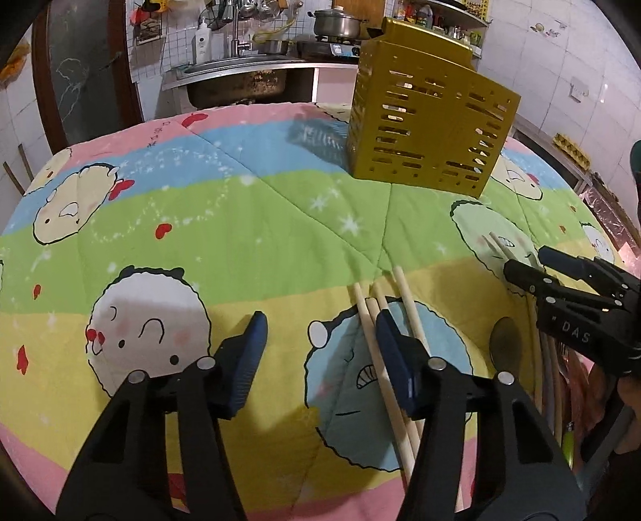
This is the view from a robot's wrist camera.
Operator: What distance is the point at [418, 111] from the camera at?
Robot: approximately 16.8 cm
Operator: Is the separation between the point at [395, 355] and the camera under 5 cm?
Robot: no
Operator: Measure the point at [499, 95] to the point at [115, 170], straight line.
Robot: approximately 41.0 cm
